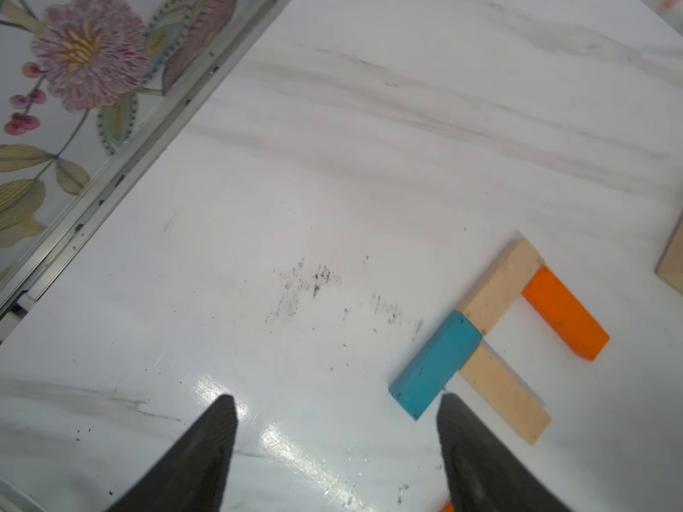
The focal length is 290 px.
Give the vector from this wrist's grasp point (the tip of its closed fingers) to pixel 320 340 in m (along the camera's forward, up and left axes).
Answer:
(0.157, -0.021, 0.017)

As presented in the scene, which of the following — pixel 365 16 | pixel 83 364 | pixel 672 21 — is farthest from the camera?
pixel 672 21

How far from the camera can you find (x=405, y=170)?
271 mm

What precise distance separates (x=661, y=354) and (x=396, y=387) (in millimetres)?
271

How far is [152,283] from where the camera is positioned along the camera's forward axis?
0.790 feet

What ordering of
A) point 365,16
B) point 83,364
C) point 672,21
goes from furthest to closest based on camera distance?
point 672,21, point 365,16, point 83,364

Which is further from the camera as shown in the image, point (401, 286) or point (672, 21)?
point (672, 21)

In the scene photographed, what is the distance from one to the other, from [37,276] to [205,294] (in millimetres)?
154

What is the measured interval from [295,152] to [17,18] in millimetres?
189

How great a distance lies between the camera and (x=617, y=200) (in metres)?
0.294

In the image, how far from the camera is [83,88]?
228 mm

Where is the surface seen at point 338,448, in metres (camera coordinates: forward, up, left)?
(0.249, -0.154, 0.003)

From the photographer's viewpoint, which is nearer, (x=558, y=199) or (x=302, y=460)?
(x=302, y=460)

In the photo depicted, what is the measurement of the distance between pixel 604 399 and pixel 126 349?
0.433 metres

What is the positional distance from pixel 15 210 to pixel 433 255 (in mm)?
368

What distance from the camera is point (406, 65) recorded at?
278 millimetres

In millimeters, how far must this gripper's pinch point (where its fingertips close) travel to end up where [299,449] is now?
186

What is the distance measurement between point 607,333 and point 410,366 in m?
0.202

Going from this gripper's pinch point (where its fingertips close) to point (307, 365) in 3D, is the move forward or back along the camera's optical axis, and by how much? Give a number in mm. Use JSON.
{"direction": "forward", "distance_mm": 154}

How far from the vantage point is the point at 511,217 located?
0.280 metres

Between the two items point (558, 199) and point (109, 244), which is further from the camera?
point (558, 199)

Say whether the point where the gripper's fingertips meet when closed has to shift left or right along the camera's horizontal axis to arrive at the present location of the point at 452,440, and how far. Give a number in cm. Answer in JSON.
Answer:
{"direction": "right", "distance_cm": 3.1}

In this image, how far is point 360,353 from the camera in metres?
0.256

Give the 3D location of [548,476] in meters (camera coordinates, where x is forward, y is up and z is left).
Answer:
(0.269, -0.189, -0.189)

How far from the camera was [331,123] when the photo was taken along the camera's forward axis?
266 mm

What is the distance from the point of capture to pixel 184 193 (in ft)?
0.814

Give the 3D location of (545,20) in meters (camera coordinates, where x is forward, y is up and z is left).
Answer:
(0.298, 0.231, -0.214)
